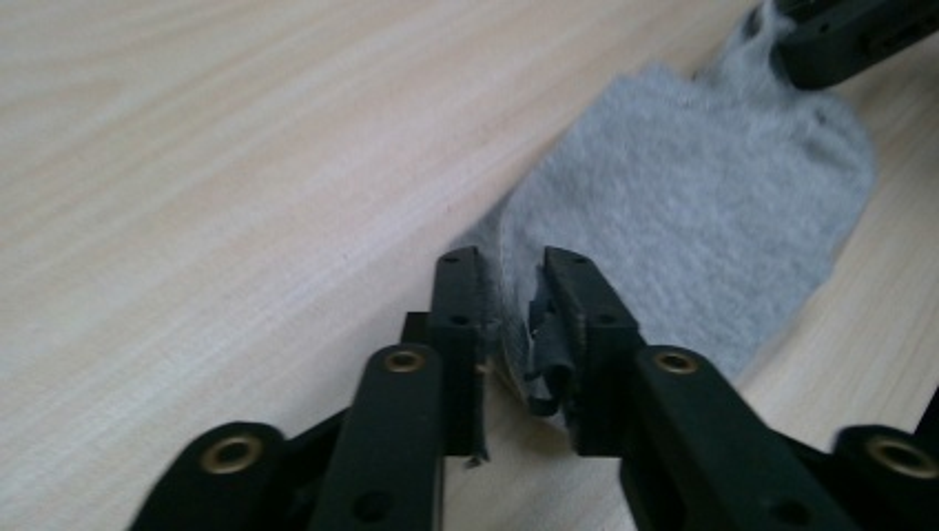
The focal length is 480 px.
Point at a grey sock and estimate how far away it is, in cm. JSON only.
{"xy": [703, 182], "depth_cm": 15.3}
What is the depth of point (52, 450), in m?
0.108
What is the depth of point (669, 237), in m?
0.139
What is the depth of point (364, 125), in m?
0.160
